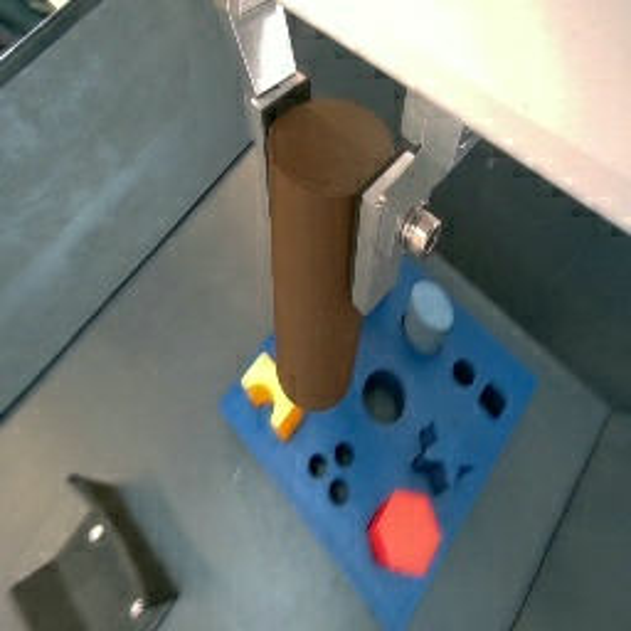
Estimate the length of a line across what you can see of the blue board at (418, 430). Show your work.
Real size ≈ 24.0 cm
Edge pixels: (304, 517), (514, 358)
Size in pixels = √((514 − 304)² + (517 − 358)²) = 263 px
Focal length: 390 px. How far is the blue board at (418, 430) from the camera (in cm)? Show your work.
Distance from the camera = focal length × real size ÷ size in pixels = 390 × 24.0 ÷ 263 = 35.6 cm
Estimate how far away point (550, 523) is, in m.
0.38
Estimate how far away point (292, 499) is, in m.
0.36
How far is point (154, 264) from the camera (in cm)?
51.4
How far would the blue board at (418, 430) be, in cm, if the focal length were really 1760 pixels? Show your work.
Distance from the camera = focal length × real size ÷ size in pixels = 1760 × 24.0 ÷ 263 = 160.6 cm
